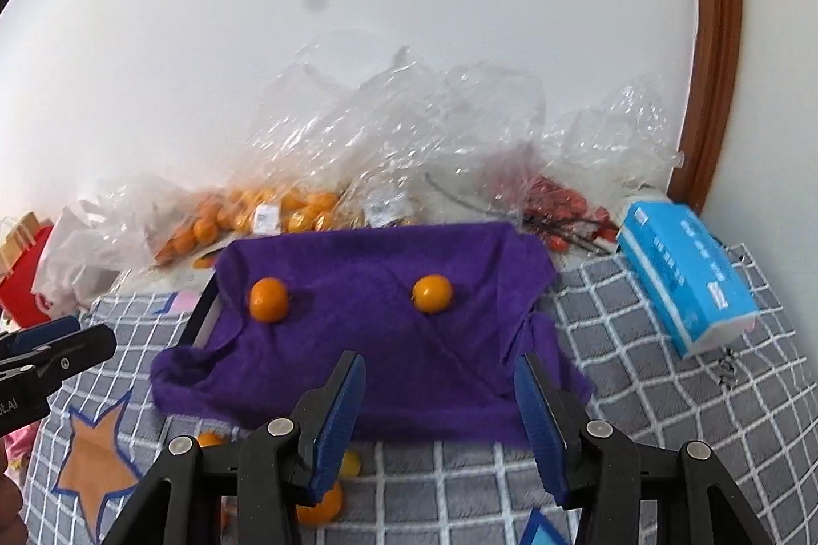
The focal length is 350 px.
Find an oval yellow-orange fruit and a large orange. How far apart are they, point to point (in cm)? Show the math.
Oval yellow-orange fruit: pixel (431, 295), depth ≈ 30.2 cm
Large orange: pixel (269, 303), depth ≈ 29.7 cm
Difference in the image plane ≈ 15.0 cm
Depth difference = 30.2 - 29.7 = 0.5 cm
Straight-line distance = √(difference in the image plane² + depth difference²) = √(15.0² + 0.5²) = 15.0 cm
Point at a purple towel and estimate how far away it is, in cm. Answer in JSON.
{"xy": [438, 372], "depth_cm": 27.1}
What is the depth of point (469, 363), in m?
0.28
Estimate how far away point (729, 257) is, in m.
0.35
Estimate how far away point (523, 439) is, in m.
0.22
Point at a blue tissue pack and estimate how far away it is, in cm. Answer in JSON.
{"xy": [701, 298], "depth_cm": 23.2}
